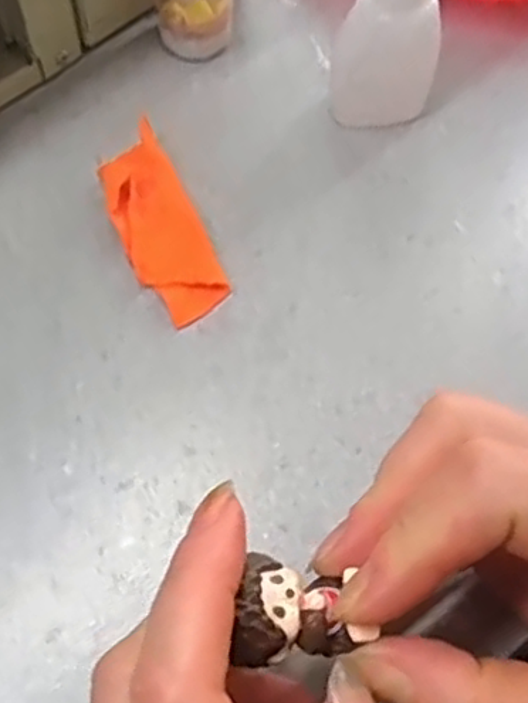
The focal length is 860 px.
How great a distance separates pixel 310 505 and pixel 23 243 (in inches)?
5.24

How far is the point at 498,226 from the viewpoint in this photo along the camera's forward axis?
0.309 m

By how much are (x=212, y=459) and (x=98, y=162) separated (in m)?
0.120

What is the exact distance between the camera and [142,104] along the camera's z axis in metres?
0.323

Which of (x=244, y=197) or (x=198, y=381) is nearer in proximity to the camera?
(x=198, y=381)

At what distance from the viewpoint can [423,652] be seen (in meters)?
0.187

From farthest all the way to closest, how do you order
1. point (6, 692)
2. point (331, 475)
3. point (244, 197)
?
point (244, 197), point (331, 475), point (6, 692)

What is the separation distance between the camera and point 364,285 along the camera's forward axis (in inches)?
11.63

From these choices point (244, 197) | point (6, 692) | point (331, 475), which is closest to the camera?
point (6, 692)

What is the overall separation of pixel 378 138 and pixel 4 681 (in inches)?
8.85

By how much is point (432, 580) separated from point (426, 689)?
26 millimetres

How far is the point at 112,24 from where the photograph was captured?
1.088 ft

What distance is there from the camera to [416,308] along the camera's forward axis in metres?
0.292

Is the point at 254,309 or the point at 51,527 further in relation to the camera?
the point at 254,309

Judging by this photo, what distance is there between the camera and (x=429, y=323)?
0.950 feet

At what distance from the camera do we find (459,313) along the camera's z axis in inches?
11.52

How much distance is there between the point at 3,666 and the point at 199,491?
0.248ft

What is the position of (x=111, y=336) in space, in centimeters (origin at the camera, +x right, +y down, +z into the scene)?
(-5.0, -0.5, 28.1)

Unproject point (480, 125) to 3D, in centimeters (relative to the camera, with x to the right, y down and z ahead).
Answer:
(8.0, -8.3, 32.6)

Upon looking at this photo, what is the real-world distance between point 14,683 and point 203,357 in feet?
0.376

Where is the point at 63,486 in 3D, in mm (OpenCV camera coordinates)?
(-62, 42, 258)

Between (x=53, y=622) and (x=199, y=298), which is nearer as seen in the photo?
(x=53, y=622)

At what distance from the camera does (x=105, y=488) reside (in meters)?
0.258
